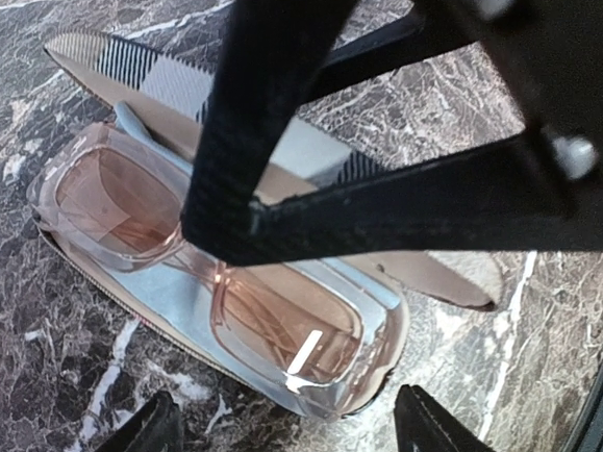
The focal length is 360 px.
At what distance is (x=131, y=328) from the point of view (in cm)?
12.8

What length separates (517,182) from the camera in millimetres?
43

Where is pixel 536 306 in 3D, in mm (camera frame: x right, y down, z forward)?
(131, 45, 166)

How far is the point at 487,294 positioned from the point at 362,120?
12.3cm

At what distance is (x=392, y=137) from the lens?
176 mm

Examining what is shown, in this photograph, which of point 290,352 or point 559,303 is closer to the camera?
point 290,352

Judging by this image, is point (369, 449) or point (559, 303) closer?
point (369, 449)

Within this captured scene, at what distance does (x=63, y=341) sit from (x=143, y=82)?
0.113 meters

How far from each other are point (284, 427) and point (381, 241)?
0.110 meters

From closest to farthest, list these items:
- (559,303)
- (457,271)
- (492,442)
(457,271), (492,442), (559,303)

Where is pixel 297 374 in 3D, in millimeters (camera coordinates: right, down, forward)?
(-1, 51, 116)

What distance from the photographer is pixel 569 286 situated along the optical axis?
0.572ft

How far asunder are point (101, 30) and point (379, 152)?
17.3 cm

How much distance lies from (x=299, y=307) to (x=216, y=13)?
0.172 metres

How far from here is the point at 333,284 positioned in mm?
122

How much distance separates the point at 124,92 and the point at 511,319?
193mm

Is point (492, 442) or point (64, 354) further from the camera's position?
point (492, 442)

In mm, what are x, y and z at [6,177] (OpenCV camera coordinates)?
(-144, -23, 132)

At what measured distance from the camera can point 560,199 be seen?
0.038 meters

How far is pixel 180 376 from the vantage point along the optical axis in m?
0.127

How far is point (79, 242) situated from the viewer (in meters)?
0.115

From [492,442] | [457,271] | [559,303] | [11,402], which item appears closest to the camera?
[457,271]

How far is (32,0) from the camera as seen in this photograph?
0.163 m
